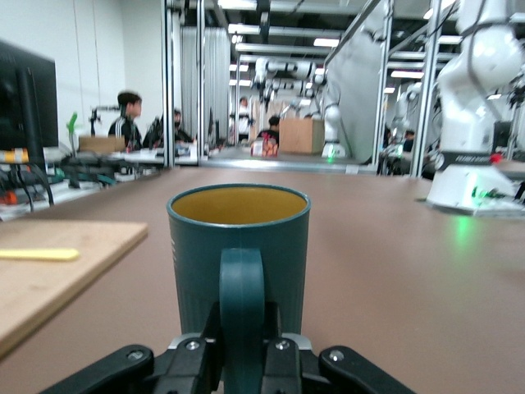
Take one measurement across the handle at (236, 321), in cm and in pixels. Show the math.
Actual size ~ 1.7 cm
Edge pixels: (221, 321), (263, 321)
Apparent size = 263 - 221 = 42 px
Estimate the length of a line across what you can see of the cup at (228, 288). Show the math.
Actual size ~ 6.4 cm
Edge pixels: (177, 288), (303, 288)
Apparent size = 303 - 177 = 126 px
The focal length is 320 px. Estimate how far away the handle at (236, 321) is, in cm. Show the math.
Distance from the camera = focal length * actual size / apparent size = 320 * 1.7 / 42 = 13.0 cm
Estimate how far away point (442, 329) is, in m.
0.29
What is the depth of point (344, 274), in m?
0.41
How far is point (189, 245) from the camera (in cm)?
14.7
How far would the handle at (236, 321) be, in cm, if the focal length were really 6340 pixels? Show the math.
Distance from the camera = focal length * actual size / apparent size = 6340 * 1.7 / 42 = 256.6 cm
